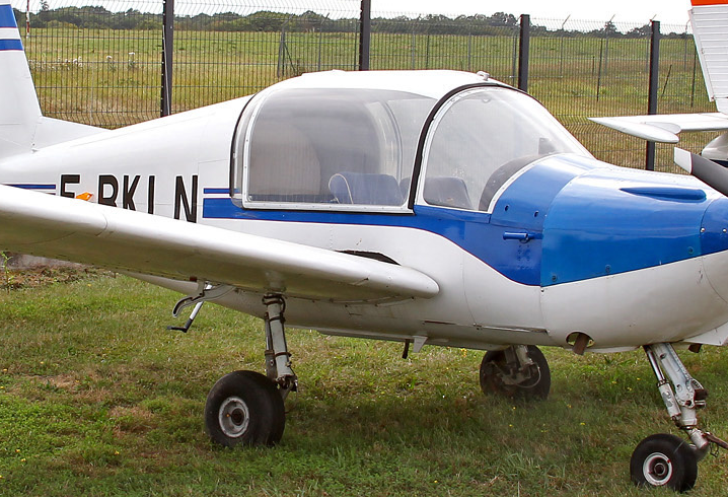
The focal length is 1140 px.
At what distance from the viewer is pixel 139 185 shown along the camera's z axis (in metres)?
6.41

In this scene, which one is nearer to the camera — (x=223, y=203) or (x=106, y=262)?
(x=106, y=262)

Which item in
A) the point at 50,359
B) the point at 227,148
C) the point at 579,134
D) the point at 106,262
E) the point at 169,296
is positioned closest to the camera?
the point at 106,262

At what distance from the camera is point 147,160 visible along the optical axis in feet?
21.0

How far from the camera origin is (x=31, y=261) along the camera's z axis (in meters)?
10.5

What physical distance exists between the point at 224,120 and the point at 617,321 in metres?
2.29

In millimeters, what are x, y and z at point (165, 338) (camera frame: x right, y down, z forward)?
(-1403, 638, 8047)

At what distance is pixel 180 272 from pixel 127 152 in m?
1.33

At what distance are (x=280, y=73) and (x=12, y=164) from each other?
5.02 m

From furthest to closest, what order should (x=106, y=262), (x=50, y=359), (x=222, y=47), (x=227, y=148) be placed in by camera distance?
(x=222, y=47)
(x=50, y=359)
(x=227, y=148)
(x=106, y=262)

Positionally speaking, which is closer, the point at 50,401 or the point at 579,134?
the point at 50,401

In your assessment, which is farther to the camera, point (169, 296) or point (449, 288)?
point (169, 296)

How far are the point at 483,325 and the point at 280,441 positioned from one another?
1.19 metres

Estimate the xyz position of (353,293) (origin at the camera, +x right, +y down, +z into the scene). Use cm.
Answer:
(-6, 22, 571)

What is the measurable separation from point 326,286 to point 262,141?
0.97 meters

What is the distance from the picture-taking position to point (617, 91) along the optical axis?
16.4 m

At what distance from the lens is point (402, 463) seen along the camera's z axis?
5.66 meters

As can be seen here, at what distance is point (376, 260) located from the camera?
232 inches

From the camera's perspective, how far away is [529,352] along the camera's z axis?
22.5 ft

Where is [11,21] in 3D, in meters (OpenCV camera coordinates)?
(-2.43, -1.57, 7.62)

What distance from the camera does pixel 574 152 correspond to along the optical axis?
5.98 metres

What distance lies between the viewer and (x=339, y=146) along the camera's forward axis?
5.98 metres

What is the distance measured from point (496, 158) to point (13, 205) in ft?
8.16
